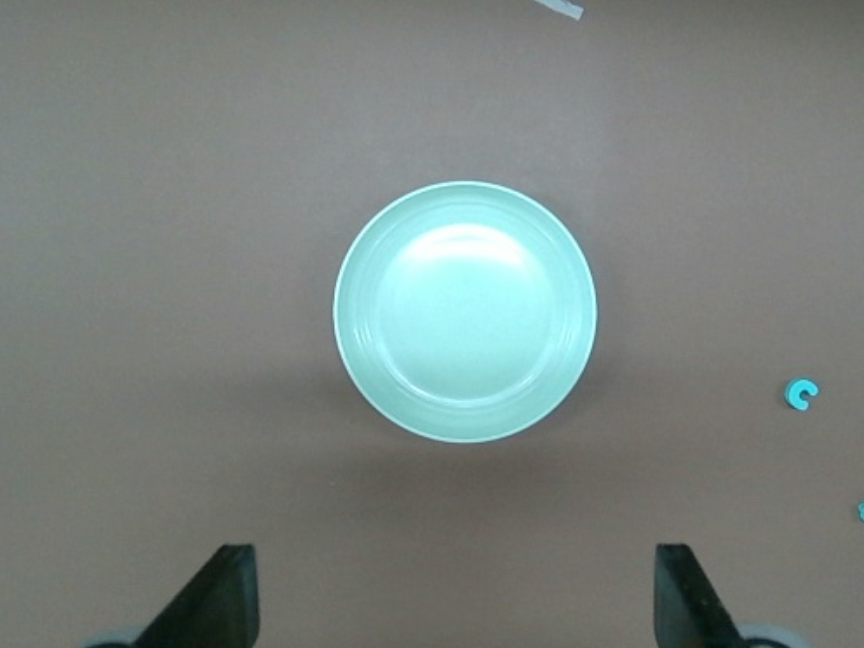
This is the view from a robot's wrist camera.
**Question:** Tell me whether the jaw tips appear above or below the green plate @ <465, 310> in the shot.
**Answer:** Below.

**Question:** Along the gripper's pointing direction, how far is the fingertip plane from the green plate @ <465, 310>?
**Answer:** Approx. 14.4 in.

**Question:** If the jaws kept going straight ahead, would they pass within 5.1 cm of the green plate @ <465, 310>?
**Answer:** Yes.

